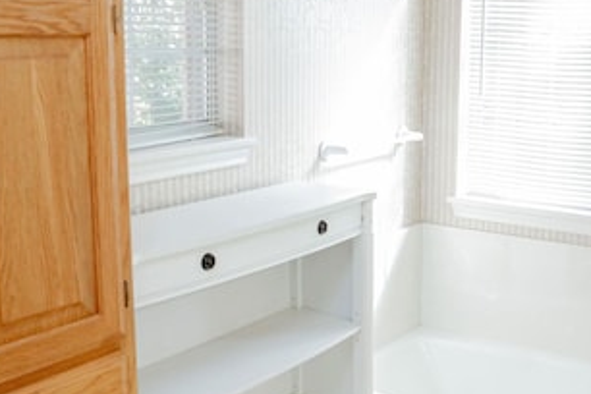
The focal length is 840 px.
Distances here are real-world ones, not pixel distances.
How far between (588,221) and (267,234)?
146cm

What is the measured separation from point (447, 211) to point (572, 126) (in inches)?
25.6

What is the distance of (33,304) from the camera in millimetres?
1423

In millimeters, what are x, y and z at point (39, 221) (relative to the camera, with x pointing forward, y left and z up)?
(1412, 401, -37)

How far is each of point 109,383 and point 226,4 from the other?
4.25 ft

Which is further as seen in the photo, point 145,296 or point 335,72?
point 335,72

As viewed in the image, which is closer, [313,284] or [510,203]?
[313,284]

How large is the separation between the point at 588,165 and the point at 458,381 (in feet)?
3.33

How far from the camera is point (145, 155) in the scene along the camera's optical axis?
222 cm

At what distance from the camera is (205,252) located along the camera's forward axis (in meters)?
2.01

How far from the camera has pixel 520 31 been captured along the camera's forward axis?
3.20m

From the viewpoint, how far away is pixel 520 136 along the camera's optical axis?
3.26m

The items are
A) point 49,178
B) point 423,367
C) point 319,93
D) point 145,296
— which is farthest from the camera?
point 423,367

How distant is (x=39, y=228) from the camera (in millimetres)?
1414

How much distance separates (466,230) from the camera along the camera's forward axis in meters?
3.41

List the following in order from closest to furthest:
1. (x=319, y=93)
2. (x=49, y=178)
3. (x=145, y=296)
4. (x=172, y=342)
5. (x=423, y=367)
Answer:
(x=49, y=178), (x=145, y=296), (x=172, y=342), (x=319, y=93), (x=423, y=367)

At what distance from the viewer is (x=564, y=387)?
312 cm

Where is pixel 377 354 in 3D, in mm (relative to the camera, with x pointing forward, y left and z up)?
(3308, -326, -620)

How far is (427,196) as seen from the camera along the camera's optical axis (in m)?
3.51

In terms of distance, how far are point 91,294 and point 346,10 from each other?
171 centimetres

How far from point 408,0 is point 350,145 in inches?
26.6

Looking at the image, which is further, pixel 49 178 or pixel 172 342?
pixel 172 342

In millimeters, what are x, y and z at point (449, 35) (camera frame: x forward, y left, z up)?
(3344, -625, 659)
